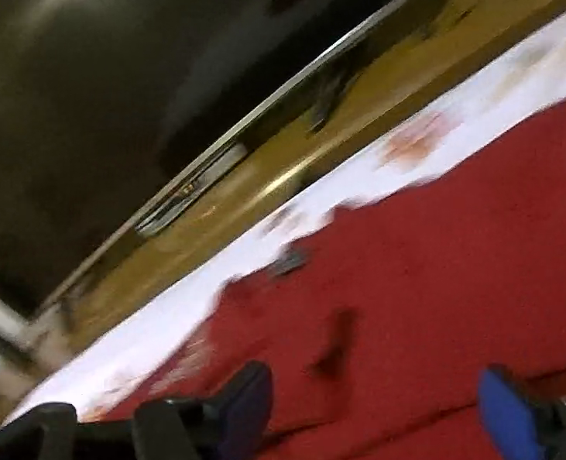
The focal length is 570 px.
For this image, is the surface at (x=327, y=224) less than 68 centimetres away from the camera?
Yes
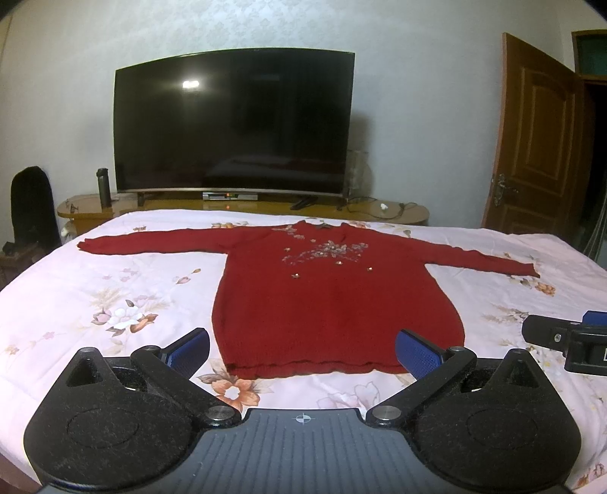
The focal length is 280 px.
For this image, is the surface at (x=157, y=110) less than 76 centimetres away from the camera?
No
